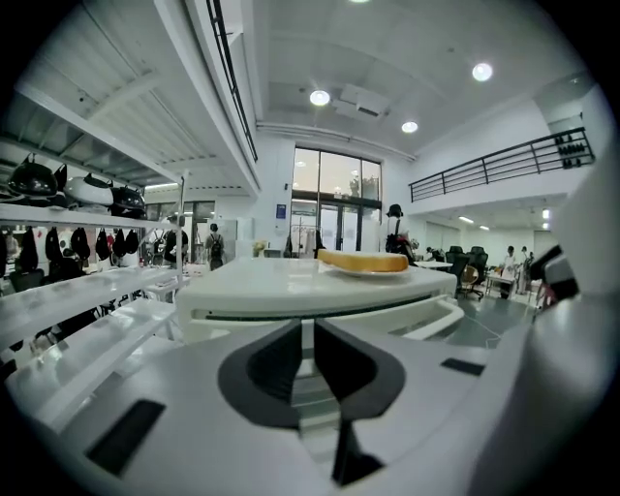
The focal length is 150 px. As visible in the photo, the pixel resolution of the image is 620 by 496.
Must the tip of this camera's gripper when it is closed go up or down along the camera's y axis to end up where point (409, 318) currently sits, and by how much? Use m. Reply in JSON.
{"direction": "down", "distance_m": 0.028}

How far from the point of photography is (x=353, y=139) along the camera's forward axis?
4.269 meters

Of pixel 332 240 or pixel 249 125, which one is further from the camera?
pixel 332 240

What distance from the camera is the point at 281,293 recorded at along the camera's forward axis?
14.0 cm

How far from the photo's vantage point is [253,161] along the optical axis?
2.848m

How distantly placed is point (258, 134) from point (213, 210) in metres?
2.956

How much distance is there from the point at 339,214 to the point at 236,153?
3.719 meters

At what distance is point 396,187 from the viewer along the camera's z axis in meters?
5.017

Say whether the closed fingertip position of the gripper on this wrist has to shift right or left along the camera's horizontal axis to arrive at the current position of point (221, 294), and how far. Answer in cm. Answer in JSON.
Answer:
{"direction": "left", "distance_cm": 9.0}

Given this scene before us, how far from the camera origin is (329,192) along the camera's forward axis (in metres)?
4.796

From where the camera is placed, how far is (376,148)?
4680 millimetres

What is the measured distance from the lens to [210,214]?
13.268ft

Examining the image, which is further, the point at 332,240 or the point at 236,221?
the point at 332,240

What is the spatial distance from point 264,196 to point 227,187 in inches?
47.34

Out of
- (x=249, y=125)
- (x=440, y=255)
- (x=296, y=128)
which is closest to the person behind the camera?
(x=249, y=125)

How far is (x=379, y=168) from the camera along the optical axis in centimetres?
514.7

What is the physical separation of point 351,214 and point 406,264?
17.010 ft

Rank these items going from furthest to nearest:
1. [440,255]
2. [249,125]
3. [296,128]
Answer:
[440,255], [296,128], [249,125]

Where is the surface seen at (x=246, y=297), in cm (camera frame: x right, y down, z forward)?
(-5.9, 4.8, 13.0)

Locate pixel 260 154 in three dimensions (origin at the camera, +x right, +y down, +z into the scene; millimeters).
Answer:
(-1555, -3031, 4119)

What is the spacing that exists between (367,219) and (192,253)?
20.214ft

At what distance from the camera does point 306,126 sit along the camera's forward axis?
12.735 feet

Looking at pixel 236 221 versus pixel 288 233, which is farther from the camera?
pixel 288 233

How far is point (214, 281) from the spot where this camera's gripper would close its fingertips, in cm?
12.4

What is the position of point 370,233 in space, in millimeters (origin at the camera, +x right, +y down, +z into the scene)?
(2338, -533, 5221)

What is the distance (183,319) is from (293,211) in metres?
4.650

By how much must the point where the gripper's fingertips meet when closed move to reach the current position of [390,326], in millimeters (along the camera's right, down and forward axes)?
(82, 33, 26)
